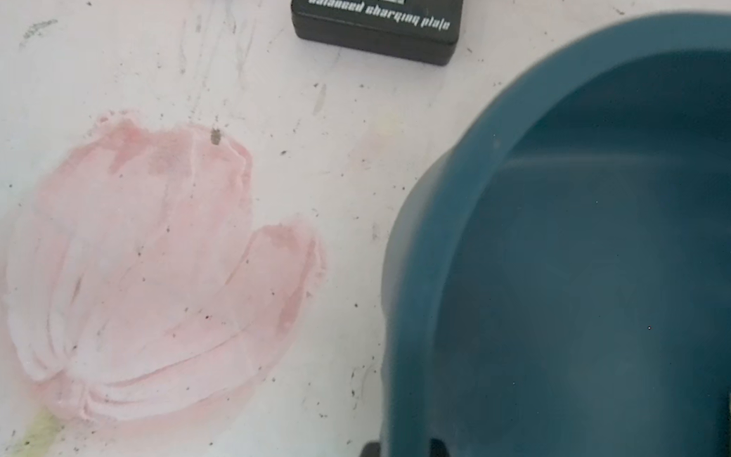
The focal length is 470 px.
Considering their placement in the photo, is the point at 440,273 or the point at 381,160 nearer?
the point at 440,273

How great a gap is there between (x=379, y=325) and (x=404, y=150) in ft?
0.214

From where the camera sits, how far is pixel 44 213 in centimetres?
18.8

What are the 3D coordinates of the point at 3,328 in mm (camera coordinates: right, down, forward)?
(-127, 33, 181)

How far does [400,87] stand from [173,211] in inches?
3.96

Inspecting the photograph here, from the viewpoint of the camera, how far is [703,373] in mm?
161

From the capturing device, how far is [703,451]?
0.160m

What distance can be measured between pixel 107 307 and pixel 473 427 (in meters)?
0.135

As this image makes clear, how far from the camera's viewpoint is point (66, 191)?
7.44 inches

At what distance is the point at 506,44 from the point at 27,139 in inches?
7.70

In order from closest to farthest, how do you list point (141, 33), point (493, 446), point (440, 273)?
1. point (440, 273)
2. point (493, 446)
3. point (141, 33)

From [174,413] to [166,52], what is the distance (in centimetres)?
13.1

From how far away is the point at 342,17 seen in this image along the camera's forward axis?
0.596 ft

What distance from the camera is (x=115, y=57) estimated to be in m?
0.197

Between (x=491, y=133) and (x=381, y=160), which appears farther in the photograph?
(x=381, y=160)

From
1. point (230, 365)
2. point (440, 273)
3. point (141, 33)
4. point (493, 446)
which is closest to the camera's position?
point (440, 273)

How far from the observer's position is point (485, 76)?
196 millimetres

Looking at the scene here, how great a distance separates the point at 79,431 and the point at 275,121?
12.3cm

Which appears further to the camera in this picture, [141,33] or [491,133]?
[141,33]

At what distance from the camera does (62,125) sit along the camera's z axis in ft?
0.633

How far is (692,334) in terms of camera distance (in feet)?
0.525

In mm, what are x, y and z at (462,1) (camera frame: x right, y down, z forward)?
(40, -85, 183)

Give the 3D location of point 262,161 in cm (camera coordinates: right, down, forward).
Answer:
(-4.0, -2.5, 19.0)
